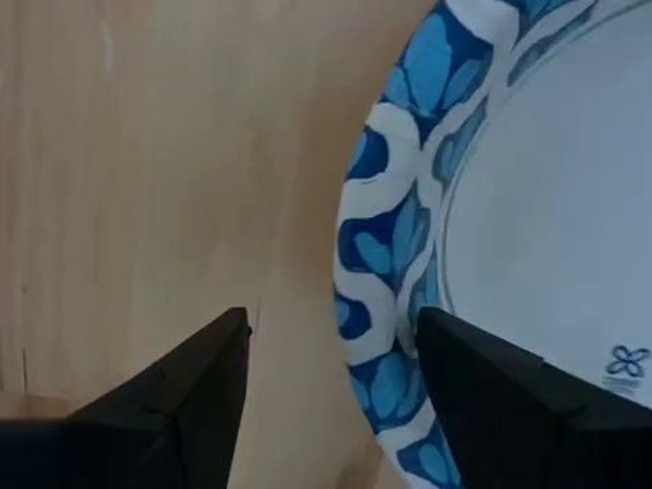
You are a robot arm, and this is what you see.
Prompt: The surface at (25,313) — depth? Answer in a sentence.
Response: The depth is 137 mm.

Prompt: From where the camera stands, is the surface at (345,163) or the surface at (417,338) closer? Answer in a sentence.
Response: The surface at (417,338) is closer to the camera.

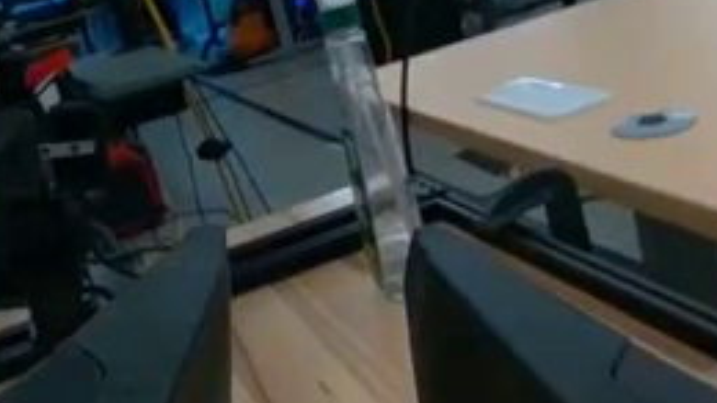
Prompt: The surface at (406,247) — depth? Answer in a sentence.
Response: The depth is 724 mm.

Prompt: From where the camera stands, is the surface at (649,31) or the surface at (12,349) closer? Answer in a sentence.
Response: The surface at (12,349) is closer to the camera.

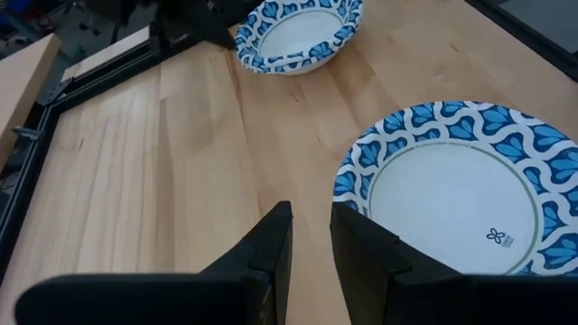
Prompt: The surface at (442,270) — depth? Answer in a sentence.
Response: The depth is 61 mm.

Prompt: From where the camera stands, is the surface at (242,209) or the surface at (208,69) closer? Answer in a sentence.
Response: The surface at (242,209) is closer to the camera.

